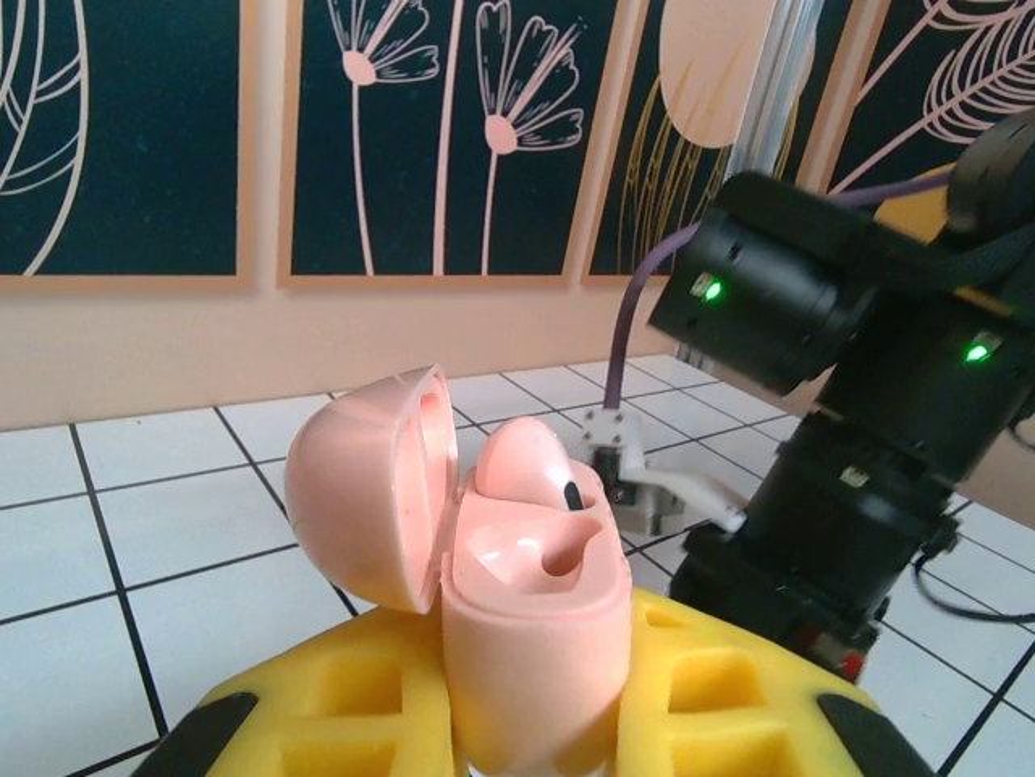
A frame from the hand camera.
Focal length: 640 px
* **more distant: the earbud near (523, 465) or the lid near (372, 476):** earbud
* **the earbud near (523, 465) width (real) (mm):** 12
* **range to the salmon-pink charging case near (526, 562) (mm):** 74
